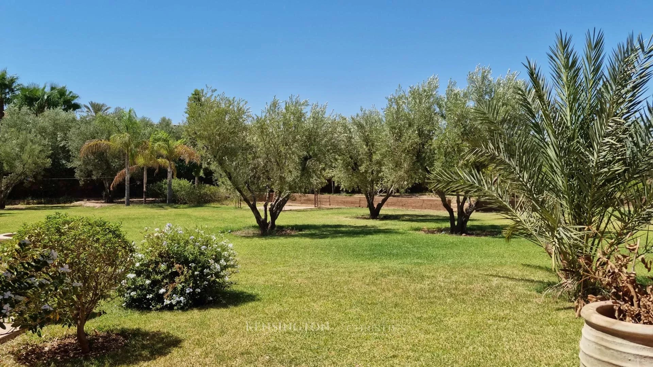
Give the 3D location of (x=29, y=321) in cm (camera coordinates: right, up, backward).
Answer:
(-210, -98, -321)

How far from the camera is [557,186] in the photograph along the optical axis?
6.09m

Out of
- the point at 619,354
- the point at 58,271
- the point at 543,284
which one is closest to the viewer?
the point at 619,354

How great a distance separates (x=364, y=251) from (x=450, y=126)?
16.8 ft

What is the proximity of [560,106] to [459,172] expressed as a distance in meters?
1.67

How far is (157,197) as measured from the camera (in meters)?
32.7

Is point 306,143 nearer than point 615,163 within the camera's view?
No

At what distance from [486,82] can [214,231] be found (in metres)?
10.00

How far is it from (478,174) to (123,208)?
2305 centimetres

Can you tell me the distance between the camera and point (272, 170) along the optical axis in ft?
50.1

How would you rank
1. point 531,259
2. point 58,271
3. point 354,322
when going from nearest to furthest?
point 58,271
point 354,322
point 531,259

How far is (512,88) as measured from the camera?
12.4m

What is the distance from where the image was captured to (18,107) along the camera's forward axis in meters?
35.2

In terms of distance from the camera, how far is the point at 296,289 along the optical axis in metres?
7.03

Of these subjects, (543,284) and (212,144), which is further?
(212,144)

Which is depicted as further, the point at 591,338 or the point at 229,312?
the point at 229,312

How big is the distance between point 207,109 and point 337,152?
6.53 metres

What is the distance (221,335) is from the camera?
4.80 meters

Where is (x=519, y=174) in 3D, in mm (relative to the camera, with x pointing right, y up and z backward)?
(2729, 132, -6406)

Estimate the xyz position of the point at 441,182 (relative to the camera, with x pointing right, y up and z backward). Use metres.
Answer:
(1.88, 0.01, -7.45)

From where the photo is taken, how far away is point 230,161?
1462 centimetres

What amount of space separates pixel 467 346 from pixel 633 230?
117 inches

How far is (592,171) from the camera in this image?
18.4ft
